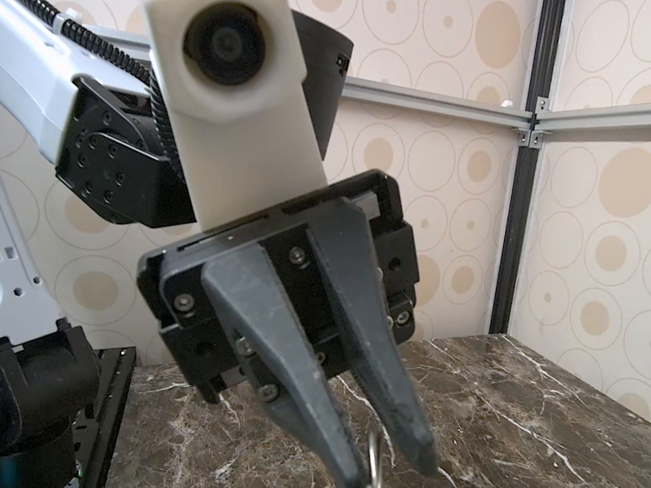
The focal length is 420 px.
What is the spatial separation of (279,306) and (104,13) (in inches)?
25.58

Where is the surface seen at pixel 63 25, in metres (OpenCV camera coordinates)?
(-0.156, -0.122, 0.288)

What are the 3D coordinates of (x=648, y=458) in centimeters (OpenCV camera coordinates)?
(41.4, 25.5, 46.1)

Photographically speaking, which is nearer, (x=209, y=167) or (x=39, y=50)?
(x=209, y=167)

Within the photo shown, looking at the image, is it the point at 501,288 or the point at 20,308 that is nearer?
the point at 20,308

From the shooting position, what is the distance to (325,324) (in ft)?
0.55

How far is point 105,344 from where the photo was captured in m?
0.69

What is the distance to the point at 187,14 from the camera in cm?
10.0

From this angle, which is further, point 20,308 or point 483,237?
point 483,237

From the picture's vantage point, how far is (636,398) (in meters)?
0.59

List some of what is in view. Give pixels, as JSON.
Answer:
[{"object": "key ring", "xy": [376, 464]}]

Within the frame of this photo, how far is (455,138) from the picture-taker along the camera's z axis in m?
0.80

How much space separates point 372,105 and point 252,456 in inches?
21.49

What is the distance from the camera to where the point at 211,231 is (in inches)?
6.26

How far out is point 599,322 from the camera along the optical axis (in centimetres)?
66.5

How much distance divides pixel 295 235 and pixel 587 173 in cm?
75.6

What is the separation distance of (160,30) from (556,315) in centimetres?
83.7

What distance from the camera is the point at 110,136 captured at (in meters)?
0.24
